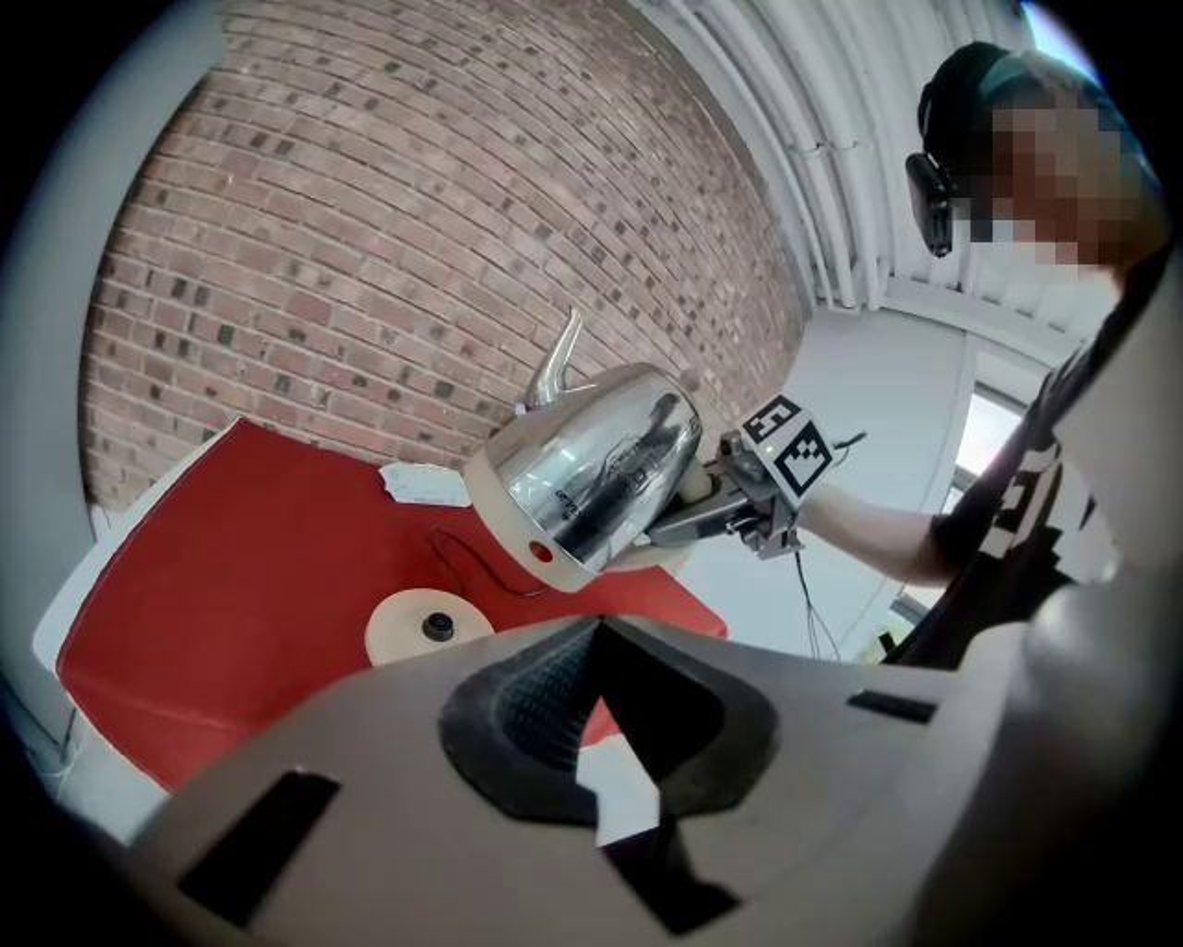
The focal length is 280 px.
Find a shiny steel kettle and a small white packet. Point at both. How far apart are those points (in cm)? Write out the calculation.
Shiny steel kettle: pixel (577, 474), depth ≈ 18.8 cm
Small white packet: pixel (429, 485), depth ≈ 55.3 cm
Offset in the image plane ≈ 34.2 cm
Depth offset = 55.3 - 18.8 = 36.5 cm
Total distance = √(offset in the image plane² + depth offset²) = √(34.2² + 36.5²) = 50.0 cm
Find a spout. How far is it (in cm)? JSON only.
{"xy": [544, 389], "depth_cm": 22.7}
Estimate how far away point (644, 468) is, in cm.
20.2
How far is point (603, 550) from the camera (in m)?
0.203
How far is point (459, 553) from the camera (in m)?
0.470
